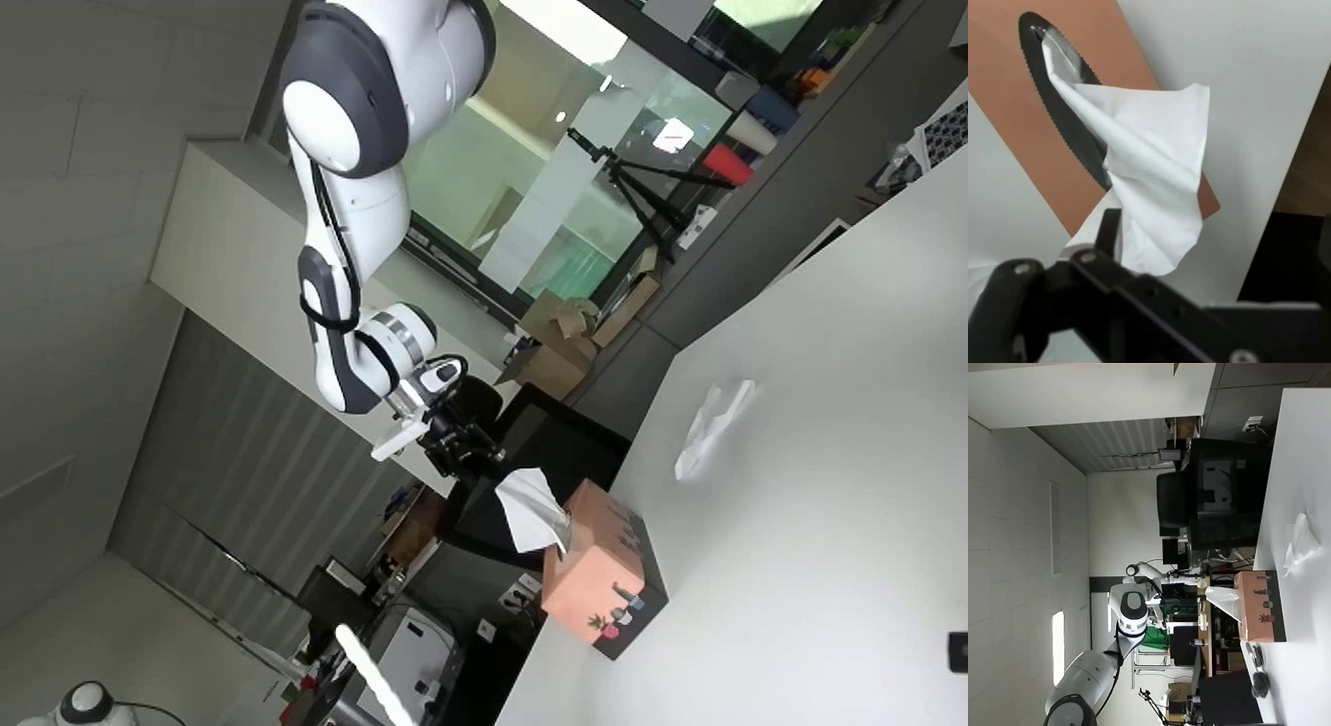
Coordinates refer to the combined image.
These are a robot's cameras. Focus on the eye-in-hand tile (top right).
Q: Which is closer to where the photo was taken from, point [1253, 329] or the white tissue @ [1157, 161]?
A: point [1253, 329]
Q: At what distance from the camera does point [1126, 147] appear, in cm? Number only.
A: 18.8
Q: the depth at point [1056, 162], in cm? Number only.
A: 25.8
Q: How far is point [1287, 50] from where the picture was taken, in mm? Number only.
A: 416
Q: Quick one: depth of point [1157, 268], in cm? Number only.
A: 19.6
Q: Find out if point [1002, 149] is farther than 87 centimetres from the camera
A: no
